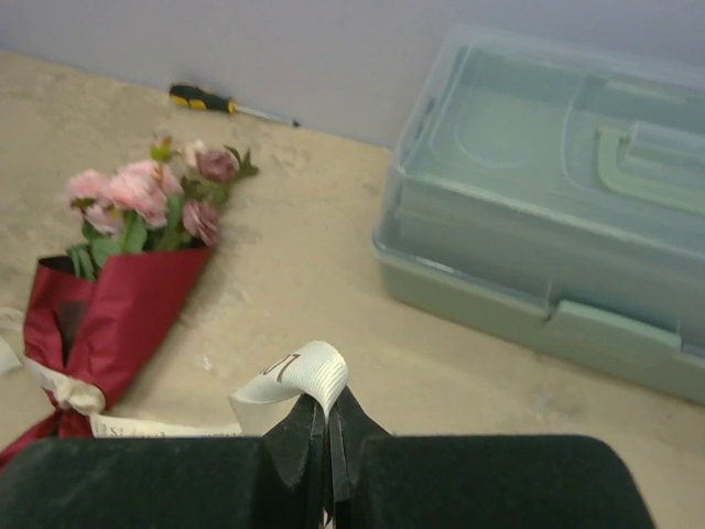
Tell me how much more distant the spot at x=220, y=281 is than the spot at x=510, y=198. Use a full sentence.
Along the viewing axis, the spot at x=220, y=281 lies beyond the spot at x=510, y=198 by 213 millimetres.
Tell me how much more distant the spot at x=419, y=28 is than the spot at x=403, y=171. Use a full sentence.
Along the viewing axis, the spot at x=419, y=28 lies beyond the spot at x=403, y=171 by 120 millimetres.
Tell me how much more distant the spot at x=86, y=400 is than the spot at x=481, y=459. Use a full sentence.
Along the viewing axis, the spot at x=86, y=400 lies beyond the spot at x=481, y=459 by 407 millimetres.
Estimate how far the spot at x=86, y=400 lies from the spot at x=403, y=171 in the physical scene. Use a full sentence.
The 3D distance between the spot at x=403, y=171 and the spot at x=86, y=400 comes to 361 millimetres.
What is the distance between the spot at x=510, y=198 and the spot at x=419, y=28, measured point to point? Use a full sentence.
A string stretched from the spot at x=510, y=198 to the spot at x=419, y=28 would measure 241 millimetres.
